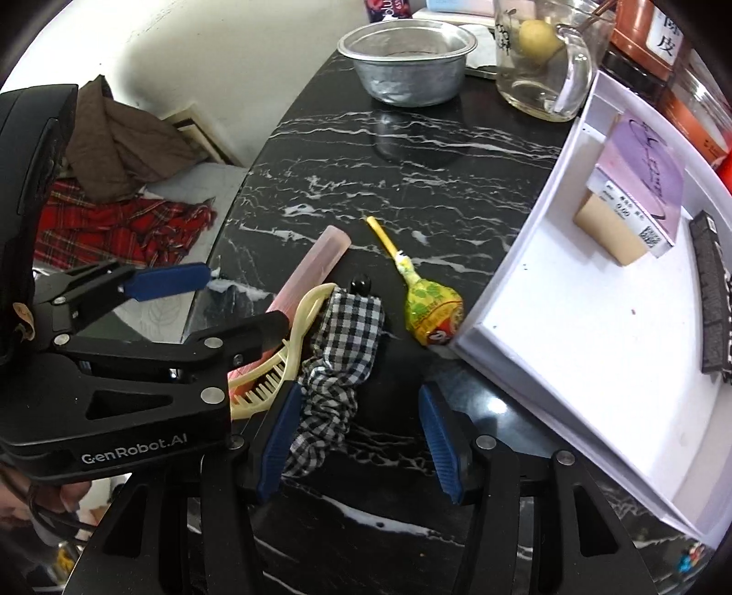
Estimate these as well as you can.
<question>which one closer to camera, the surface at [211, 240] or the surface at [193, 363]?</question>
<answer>surface at [193, 363]</answer>
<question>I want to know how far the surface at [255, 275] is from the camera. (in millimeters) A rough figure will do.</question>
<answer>164</answer>
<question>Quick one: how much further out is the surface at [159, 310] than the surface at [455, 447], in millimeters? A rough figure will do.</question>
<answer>452</answer>
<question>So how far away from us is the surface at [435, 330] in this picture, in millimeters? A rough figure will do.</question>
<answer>111</answer>
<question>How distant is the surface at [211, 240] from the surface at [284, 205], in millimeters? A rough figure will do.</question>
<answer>483</answer>
